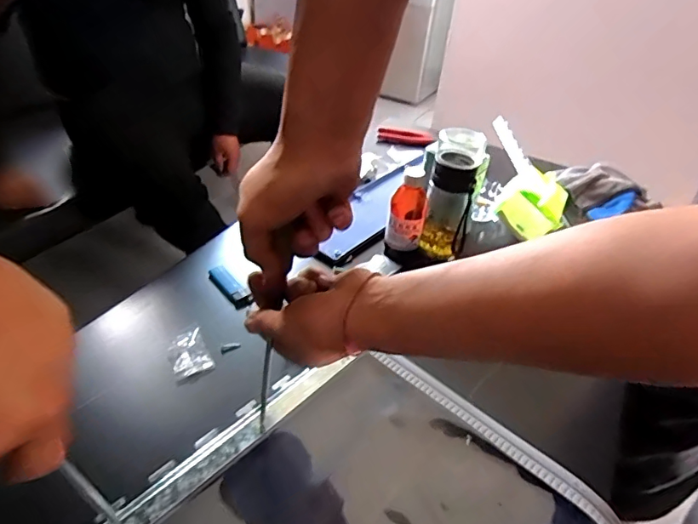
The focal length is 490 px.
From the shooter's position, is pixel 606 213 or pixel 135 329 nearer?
pixel 135 329

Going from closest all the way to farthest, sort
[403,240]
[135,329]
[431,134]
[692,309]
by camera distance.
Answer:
1. [692,309]
2. [135,329]
3. [403,240]
4. [431,134]

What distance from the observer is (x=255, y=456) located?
482 mm

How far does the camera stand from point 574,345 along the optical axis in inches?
10.40

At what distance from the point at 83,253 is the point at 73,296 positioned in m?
0.114

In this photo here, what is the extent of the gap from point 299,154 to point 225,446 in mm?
307

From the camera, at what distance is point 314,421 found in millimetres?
518

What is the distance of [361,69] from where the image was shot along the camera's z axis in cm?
31.8

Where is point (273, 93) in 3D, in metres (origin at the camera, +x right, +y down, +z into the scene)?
(-0.177, -0.398, 1.156)

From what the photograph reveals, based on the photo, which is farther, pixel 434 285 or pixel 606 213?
pixel 606 213

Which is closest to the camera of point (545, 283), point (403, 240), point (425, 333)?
point (545, 283)

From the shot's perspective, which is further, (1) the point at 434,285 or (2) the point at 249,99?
(2) the point at 249,99

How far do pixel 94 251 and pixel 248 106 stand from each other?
0.567 m

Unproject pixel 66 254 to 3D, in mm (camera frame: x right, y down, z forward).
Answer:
(-713, -18, 1241)

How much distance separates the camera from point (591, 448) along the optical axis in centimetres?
56.3

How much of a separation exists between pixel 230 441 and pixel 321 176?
0.293m

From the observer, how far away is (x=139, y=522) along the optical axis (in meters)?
0.420

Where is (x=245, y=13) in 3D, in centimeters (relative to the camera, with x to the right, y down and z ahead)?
(-40.4, -97.1, 191.5)

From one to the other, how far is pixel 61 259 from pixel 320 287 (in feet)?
3.551

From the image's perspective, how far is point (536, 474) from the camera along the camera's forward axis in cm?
48.7

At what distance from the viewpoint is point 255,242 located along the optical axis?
365 mm

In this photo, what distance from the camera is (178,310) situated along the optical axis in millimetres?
647

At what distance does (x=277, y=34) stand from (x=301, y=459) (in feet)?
6.126
